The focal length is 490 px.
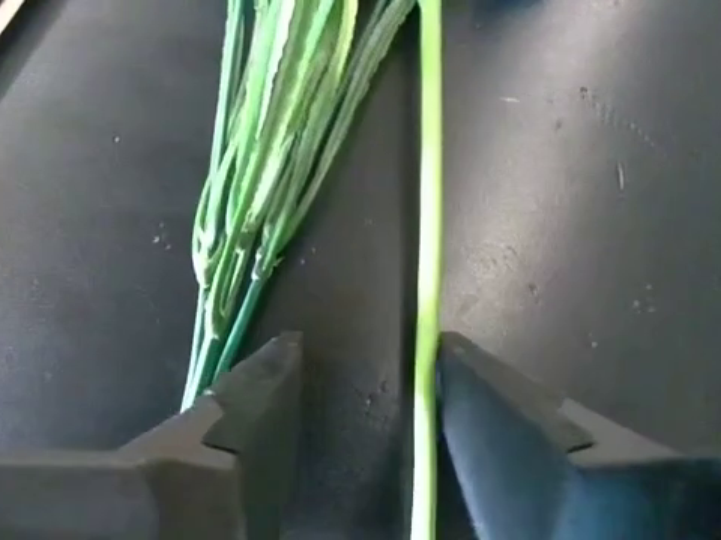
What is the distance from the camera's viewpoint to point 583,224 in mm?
113

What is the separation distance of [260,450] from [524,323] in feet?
0.221

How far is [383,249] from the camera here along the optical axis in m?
0.108

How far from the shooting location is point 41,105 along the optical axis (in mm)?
112

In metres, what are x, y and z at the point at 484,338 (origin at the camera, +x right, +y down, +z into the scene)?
(0.027, 0.015, 0.107)

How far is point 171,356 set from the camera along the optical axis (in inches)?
3.98

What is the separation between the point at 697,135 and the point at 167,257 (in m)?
0.126

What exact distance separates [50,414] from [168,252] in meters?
0.042

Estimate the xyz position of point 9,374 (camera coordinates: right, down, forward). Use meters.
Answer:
(-0.075, 0.022, 0.099)

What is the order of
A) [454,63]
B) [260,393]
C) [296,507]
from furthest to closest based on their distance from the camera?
[454,63] > [296,507] > [260,393]

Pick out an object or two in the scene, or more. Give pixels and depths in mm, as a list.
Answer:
- single thin green stem [427,225]: 109 mm

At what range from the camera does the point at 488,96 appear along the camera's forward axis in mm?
118

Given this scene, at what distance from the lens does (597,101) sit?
0.119 m

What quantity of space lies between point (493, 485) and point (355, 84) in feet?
0.281

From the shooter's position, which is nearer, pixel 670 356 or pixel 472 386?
pixel 472 386

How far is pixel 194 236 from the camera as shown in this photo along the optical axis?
0.106 metres

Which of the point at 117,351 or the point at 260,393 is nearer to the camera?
the point at 260,393

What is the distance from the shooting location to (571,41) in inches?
4.78
